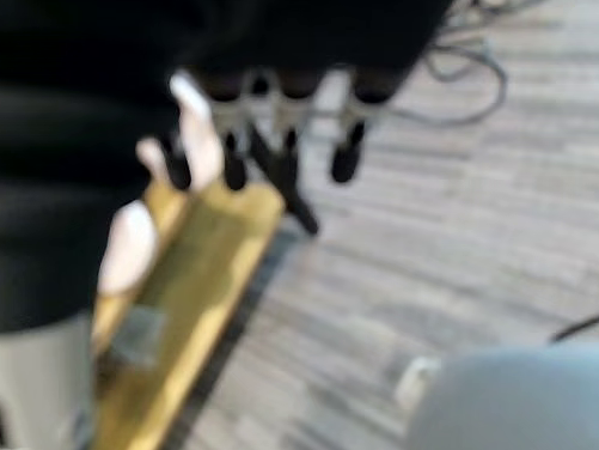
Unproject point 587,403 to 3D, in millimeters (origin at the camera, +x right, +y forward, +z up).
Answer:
(91, 122, -57)

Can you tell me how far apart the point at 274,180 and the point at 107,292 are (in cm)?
28.5

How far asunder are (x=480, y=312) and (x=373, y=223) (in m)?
0.213

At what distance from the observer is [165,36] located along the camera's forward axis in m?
0.063

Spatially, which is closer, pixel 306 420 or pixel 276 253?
pixel 306 420

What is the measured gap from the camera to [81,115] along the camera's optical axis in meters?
0.073

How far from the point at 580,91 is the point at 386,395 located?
56.2 cm

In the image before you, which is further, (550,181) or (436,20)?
(550,181)

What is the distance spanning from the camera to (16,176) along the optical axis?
0.242ft

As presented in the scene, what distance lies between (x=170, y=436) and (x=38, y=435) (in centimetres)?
56.5

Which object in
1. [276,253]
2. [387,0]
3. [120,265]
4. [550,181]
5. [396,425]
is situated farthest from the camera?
[276,253]

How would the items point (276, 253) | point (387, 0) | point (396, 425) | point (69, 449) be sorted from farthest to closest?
point (276, 253), point (396, 425), point (69, 449), point (387, 0)

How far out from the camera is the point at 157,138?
4.02 inches

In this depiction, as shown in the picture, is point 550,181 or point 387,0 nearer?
point 387,0

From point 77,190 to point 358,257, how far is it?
577 mm

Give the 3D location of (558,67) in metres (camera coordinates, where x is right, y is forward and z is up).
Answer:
(0.427, 0.684, 0.258)

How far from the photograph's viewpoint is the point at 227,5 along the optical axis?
67 millimetres

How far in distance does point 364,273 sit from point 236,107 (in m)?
0.515

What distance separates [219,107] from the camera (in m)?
0.131

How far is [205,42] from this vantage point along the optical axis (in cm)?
7.3

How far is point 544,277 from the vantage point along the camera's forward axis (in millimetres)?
532

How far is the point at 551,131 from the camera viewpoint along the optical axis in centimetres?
63.1

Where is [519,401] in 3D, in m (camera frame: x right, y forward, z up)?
(0.079, 0.138, -0.064)
